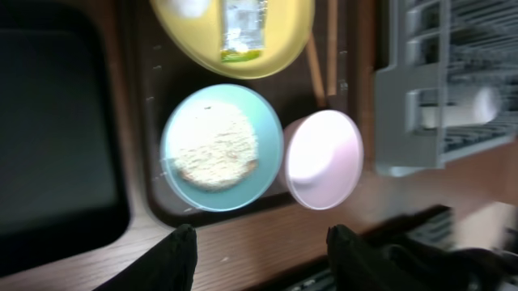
Sliding the white-pink bowl at column 322, row 162 over to the yellow plate at column 195, row 33 would move it in the image in this vertical direction: up.
Best lateral move for the gripper to line up with the white-pink bowl at column 322, row 162: right.
Direction to move the gripper sideways, toward the yellow plate at column 195, row 33: left.
